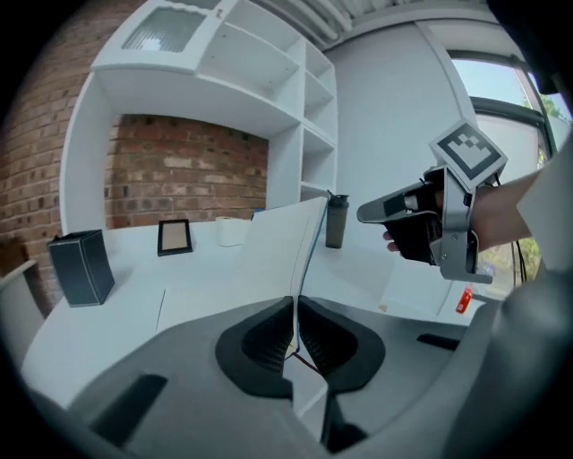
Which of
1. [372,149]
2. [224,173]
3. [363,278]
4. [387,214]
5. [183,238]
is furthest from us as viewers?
[372,149]

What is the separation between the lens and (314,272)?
0.337m

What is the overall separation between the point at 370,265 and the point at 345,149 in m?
0.906

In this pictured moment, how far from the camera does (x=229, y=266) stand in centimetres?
32.8

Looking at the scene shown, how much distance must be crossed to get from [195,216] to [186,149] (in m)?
0.295

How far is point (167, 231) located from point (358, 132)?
1.242 m

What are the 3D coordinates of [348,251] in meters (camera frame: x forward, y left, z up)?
(0.508, -0.231, -0.086)

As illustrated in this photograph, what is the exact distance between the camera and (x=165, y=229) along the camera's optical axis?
37.0 cm

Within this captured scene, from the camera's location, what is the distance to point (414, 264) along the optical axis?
25.02 inches

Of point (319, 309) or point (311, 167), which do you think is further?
point (311, 167)

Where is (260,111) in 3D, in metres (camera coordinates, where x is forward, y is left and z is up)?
(0.391, 0.105, 0.425)

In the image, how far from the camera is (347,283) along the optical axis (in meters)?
0.292

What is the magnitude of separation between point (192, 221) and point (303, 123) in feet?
2.051

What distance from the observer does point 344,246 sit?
0.568 m

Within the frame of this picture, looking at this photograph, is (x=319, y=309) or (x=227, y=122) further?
(x=227, y=122)

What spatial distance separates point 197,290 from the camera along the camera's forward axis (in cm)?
21.3

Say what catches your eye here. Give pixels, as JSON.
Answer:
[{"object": "thin sheet", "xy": [279, 244]}]

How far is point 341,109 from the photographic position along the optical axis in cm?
85.6
